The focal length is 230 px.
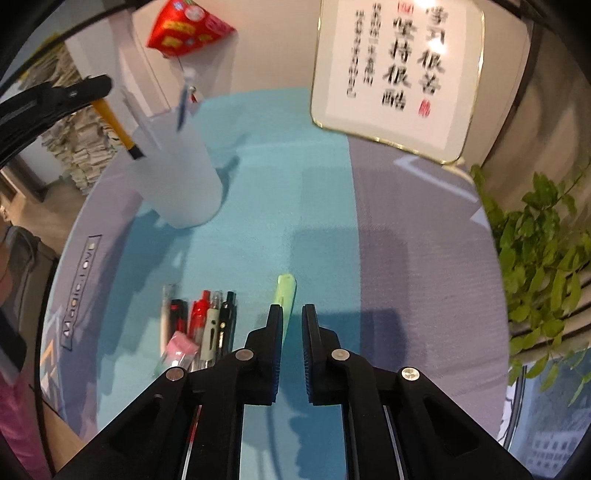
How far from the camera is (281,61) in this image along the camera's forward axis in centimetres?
41.9

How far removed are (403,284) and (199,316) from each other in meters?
0.16

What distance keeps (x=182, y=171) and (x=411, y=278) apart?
20.0 centimetres

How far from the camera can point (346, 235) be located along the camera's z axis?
0.617 ft

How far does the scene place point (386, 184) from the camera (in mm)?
207

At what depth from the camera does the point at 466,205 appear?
0.614ft

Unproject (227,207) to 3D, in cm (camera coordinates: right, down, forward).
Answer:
(-6.6, -4.4, 21.6)

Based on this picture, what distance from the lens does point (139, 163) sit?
4.98 inches

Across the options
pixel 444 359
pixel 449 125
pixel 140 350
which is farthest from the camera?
pixel 449 125

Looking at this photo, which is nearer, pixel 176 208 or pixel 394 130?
pixel 176 208

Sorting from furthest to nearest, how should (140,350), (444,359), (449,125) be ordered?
(449,125), (140,350), (444,359)

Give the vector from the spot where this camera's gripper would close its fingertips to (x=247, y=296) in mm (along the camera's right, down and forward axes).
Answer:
(-37, -2, 44)

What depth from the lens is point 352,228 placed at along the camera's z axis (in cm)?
19.0

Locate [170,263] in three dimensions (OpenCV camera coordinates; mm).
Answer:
(-117, 11, 195)

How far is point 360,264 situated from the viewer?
6.90 inches

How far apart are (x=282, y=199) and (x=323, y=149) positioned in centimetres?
8.4

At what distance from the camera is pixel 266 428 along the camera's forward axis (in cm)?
12.6

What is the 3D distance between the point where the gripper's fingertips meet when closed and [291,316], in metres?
0.04

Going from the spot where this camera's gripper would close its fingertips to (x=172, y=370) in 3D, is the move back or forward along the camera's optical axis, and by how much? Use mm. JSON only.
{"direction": "back", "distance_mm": 64}

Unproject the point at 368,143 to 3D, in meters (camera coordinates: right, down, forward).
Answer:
(0.088, -0.129, 0.237)

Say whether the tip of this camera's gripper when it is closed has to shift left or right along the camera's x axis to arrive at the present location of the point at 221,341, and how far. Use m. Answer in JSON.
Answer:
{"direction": "left", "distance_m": 0.054}

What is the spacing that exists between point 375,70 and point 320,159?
0.13 m

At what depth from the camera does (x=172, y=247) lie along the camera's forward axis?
0.20 m

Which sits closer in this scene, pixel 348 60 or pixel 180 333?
pixel 180 333

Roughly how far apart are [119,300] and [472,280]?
1.120 ft

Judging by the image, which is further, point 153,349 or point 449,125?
point 449,125

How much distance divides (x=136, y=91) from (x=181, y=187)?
0.62 meters
